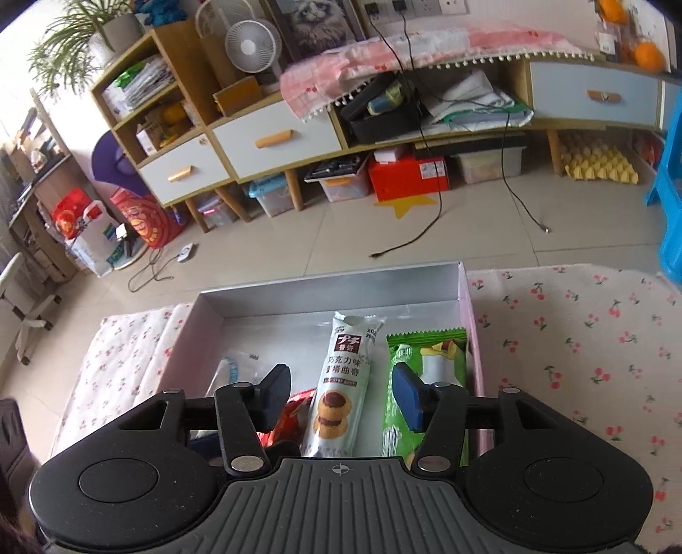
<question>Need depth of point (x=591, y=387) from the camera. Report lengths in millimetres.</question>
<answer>It's about 170 millimetres away.</answer>
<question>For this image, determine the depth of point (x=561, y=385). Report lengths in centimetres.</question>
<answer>That's 18.3 centimetres.</answer>
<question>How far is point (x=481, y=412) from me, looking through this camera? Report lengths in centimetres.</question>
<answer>Maybe 8.1 centimetres.</answer>
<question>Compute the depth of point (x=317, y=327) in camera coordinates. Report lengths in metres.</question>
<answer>It's roughly 0.285 metres from the lens.</answer>
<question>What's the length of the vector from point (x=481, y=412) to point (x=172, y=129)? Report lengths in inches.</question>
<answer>Approximately 49.6 inches.</answer>
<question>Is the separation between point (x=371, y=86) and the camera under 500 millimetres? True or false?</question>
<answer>false</answer>
